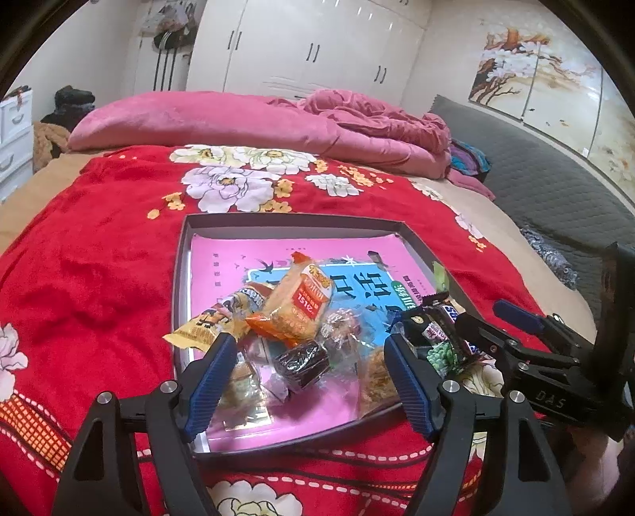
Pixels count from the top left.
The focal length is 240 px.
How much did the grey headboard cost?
The photo can't tell me what the headboard cost.
how about the tray located at [181, 278], is it farther than 24 cm from the camera
Yes or no?
no
If you measured straight from the tray located at [181, 278] to pixel [224, 286] with a ruler, what would you get?
4.2 cm
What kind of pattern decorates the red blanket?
Large pale flowers
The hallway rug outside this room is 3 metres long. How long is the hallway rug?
The hallway rug is 3 metres long.
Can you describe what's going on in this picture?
A shallow box holding a pile of wrapped snacks sits on a red floral blanket on a bed, with black and blue gripper jaws reaching in from the bottom and right. Behind it are a rumpled pink cover, a grey headboard, white cabinets and wall art of a blossoming tree.
